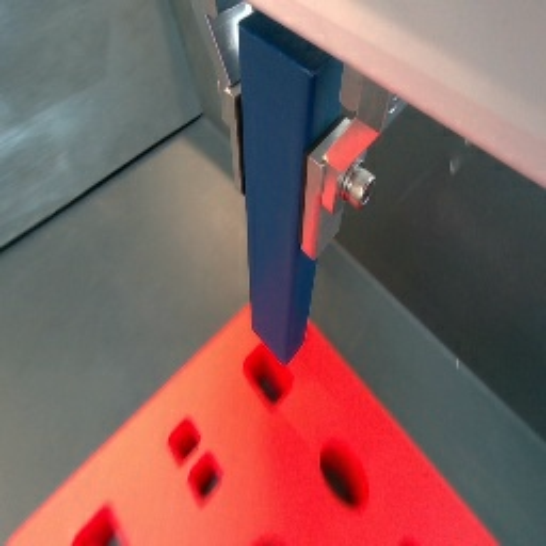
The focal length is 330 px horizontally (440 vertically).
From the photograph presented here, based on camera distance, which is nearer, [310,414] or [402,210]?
[310,414]

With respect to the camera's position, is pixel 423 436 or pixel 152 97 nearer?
pixel 423 436

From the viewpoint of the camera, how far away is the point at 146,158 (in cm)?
43.9

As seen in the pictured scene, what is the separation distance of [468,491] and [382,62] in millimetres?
290

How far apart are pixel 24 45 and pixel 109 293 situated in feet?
0.781

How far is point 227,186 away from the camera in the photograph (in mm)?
418

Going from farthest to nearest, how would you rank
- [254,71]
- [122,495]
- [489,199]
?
[489,199]
[122,495]
[254,71]

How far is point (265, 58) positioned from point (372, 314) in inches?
10.63

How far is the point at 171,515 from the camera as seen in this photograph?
8.33 inches

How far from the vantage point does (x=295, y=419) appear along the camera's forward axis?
0.789 ft

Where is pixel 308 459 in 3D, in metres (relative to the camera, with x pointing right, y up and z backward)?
(0.028, -0.096, -0.228)

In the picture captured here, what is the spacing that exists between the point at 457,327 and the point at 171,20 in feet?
1.489

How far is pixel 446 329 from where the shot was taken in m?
0.316

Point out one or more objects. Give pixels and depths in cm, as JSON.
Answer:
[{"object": "bar", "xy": [284, 193], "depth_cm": 13.0}, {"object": "red block", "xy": [257, 470], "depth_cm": 22.5}]

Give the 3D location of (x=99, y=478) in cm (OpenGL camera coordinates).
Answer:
(-11.2, -10.3, -22.0)

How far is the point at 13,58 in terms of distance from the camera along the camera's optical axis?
0.369 m

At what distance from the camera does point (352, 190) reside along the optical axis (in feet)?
0.364

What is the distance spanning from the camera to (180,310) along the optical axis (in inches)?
13.25
